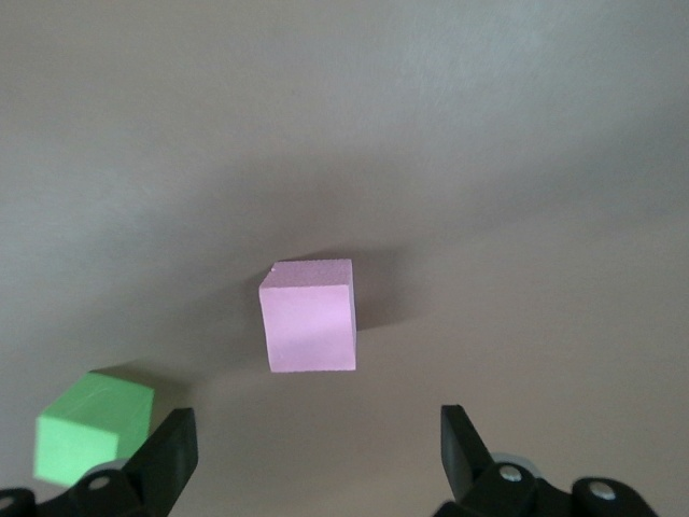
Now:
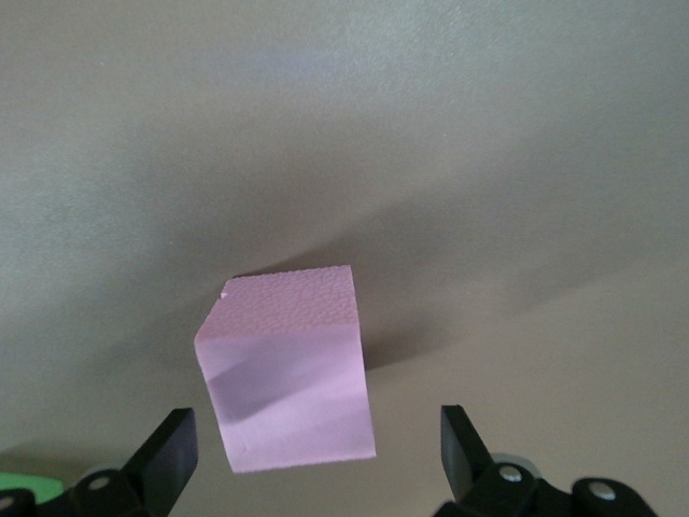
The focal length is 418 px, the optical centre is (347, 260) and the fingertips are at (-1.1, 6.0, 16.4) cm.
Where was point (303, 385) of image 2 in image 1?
[315, 320]
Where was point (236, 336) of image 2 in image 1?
[281, 287]
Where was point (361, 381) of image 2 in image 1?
[349, 320]
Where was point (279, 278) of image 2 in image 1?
[307, 263]
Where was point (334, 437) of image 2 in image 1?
[331, 354]
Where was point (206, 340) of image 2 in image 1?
[265, 288]
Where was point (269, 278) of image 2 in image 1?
[301, 263]
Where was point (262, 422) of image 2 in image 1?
[290, 341]
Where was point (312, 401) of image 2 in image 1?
[320, 330]
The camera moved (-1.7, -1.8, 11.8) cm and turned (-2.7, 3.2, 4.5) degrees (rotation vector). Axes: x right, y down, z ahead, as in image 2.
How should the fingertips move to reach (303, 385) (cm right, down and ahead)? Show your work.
Same point in image 1: (315, 320)
Lens distortion: small
Corrected for the turn = (315, 320) rotated by (2.7, -3.2, -4.5) degrees = (296, 304)
Shift in y = 304 − 385 = -81 px
Pixels from centre = 304 − 260 = 44 px
Depth = (focal length × move down − pixels from centre × move ahead) / shift = (418 × (-1.8) − 44 × 11.8) / (-81) = (-752.4 − 519.2) / (-81) = -1271.6 / (-81) = 15.7 cm
Right of the camera = (x − centre x) × depth / focal length = (303 − 347) × 15.7 / 418 = -1.7 cm
Down from the camera = (y − centre y) × depth / focal length = (385 − 260) × 15.7 / 418 = 4.7 cm
From the fingertips = (right, down, depth) − fingertips = (-1.7, 4.7, 15.7) − (-1.1, 6.0, 16.4) = (-0.6, -1.3, -0.7) cm
Between the fingers? maybe
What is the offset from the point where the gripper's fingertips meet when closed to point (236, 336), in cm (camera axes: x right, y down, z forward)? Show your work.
Same point in image 1: (281, 287)
Lens distortion: small
Corrected for the turn = (281, 287) rotated by (2.7, -3.2, -4.5) degrees = (259, 274)
Shift in y = 274 − 336 = -62 px
Pixels from centre = 274 − 260 = 14 px
Depth = (focal length × move down − pixels from centre × move ahead) / shift = (418 × (-1.8) − 14 × 11.8) / (-62) = (-752.4 − 165.2) / (-62) = -917.6 / (-62) = 14.8 cm
Right of the camera = (x − centre x) × depth / focal length = (236 − 347) × 14.8 / 418 = -3.9 cm
Down from the camera = (y − centre y) × depth / focal length = (336 − 260) × 14.8 / 418 = 2.7 cm
From the fingertips = (right, down, depth) − fingertips = (-3.9, 2.7, 14.8) − (-1.1, 6.0, 16.4) = (-2.8, -3.3, -1.6) cm
Between the fingers? no
